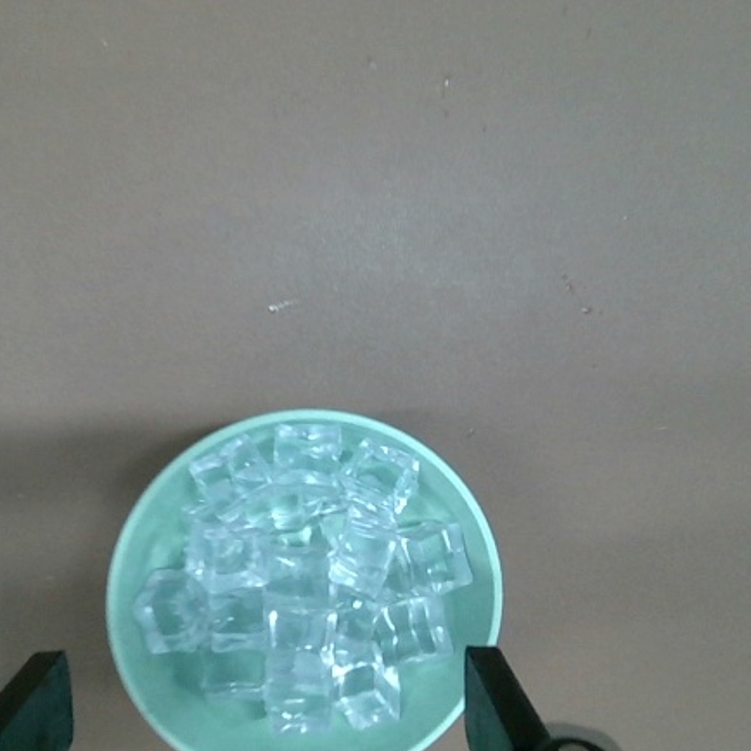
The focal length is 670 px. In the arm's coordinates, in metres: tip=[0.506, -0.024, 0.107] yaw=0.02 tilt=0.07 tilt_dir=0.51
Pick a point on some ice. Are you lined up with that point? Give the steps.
Ice: pixel (300, 580)
Spot straight below the gripper: (266, 564)
Error right in the image ≈ 0.012 m
Error up in the image ≈ -0.007 m
Image right, in the arm's axes = (cos(yaw), sin(yaw)) = (cos(0.02), sin(0.02)) = (1.000, 0.020)
Image up, in the arm's axes = (-sin(yaw), cos(yaw)) = (-0.020, 1.000)
Move = error right × image right + error up × image up = 0.012 × (1.000, 0.020) + (-0.007) × (-0.020, 1.000) = (0.012, -0.007) m
Target = tip + move = (0.506, -0.024) + (0.012, -0.007) = (0.518, -0.031) m
Length of the move = √(0.012² + (-0.007)²) = 0.014 m
Lined up (within 0.02 m)? 0.014 < 0.02, so yes
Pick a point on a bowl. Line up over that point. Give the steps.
Bowl: pixel (139, 684)
Spot straight below the gripper: (266, 564)
Error right in the image ≈ -0.044 m
Error up in the image ≈ -0.036 m
Image right, in the arm's axes = (cos(yaw), sin(yaw)) = (cos(0.02), sin(0.02)) = (1.000, 0.020)
Image up, in the arm's axes = (-sin(yaw), cos(yaw)) = (-0.020, 1.000)
Move = error right × image right + error up × image up = -0.044 × (1.000, 0.020) + (-0.036) × (-0.020, 1.000) = (-0.043, -0.037) m
Target = tip + move = (0.506, -0.024) + (-0.043, -0.037) = (0.463, -0.061) m
Length of the move = √((-0.043)² + (-0.037)²) = 0.057 m
Already lined up (within 0.02 m)? 0.057 ≥ 0.02, so no
